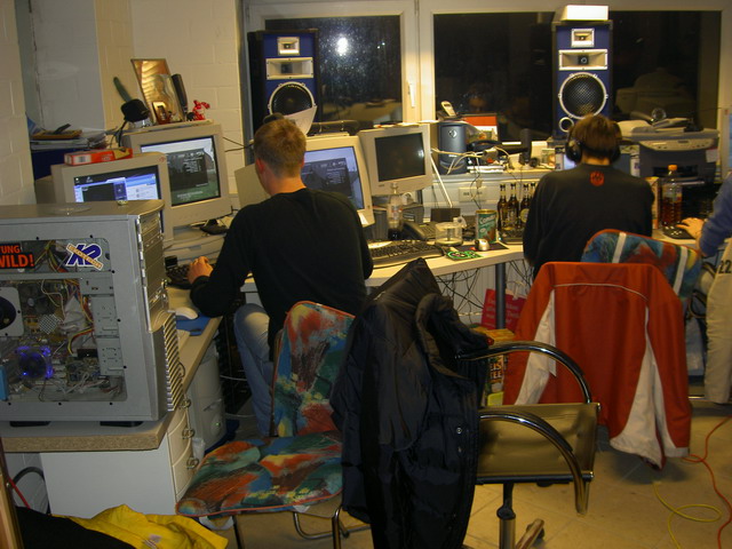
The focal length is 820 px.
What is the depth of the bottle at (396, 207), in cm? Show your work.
Edges: (394, 182), (394, 239)
Physical span ≈ 28.1 cm
Apparent span = 239 - 182 = 57 px
Distance = focal length * physical span / apparent span = 820 * 28.1 / 57 = 404.2 cm
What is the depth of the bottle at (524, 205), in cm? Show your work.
Edges: (527, 182), (522, 227)
Physical span ≈ 22.0 cm
Apparent span = sqrt((527 - 522)^2 + (227 - 182)^2) = 45 px
Distance = focal length * physical span / apparent span = 820 * 22.0 / 45 = 400.9 cm
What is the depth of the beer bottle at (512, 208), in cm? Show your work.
Edges: (513, 183), (513, 228)
Physical span ≈ 22.0 cm
Apparent span = 228 - 183 = 45 px
Distance = focal length * physical span / apparent span = 820 * 22.0 / 45 = 400.9 cm
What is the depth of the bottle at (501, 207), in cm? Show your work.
Edges: (502, 183), (502, 231)
Physical span ≈ 24.2 cm
Apparent span = 231 - 183 = 48 px
Distance = focal length * physical span / apparent span = 820 * 24.2 / 48 = 413.4 cm
